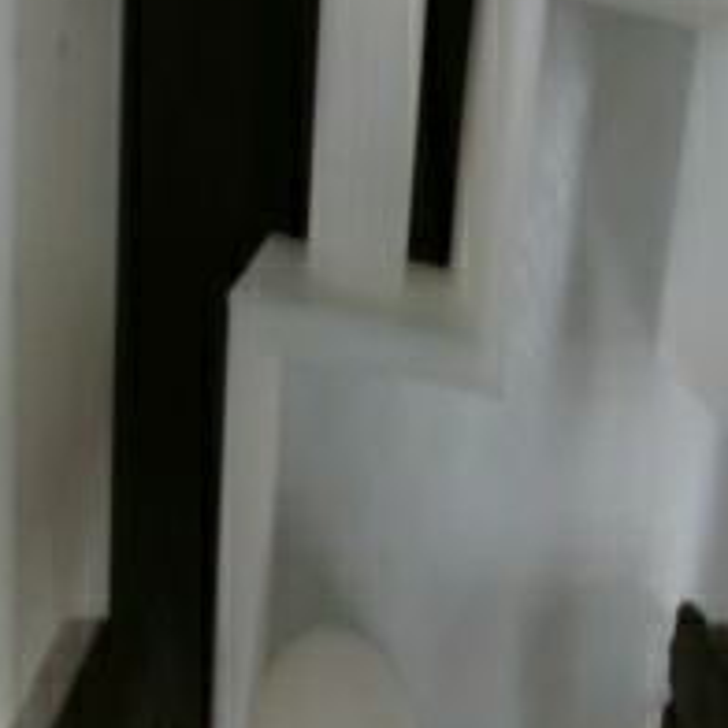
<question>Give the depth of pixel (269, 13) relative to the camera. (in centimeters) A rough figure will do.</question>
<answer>Its depth is about 9 cm.</answer>
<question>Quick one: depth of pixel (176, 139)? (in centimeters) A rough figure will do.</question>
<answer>Pixel (176, 139) sits about 10 cm away.</answer>
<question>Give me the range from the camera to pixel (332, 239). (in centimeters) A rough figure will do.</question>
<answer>About 8 cm from the camera.</answer>
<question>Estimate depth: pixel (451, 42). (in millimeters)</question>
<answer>94 mm or so.</answer>
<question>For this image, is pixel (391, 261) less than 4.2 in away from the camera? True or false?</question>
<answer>True.</answer>
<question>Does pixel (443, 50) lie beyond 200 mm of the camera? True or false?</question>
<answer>False.</answer>
